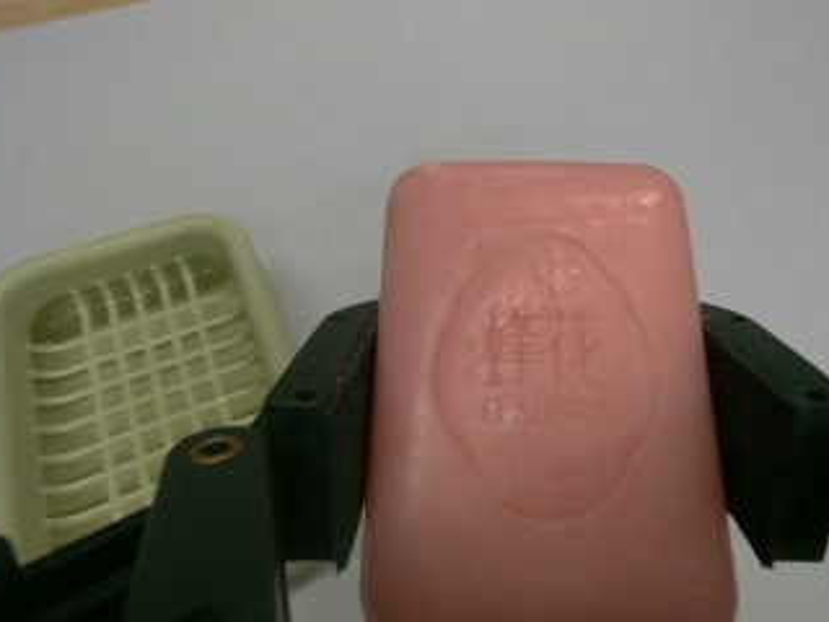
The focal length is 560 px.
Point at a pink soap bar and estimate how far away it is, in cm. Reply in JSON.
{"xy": [545, 517], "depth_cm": 7.4}
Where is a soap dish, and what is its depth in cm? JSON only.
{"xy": [133, 348], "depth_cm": 18.5}
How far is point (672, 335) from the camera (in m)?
0.08
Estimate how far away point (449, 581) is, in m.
0.07
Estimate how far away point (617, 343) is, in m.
0.08
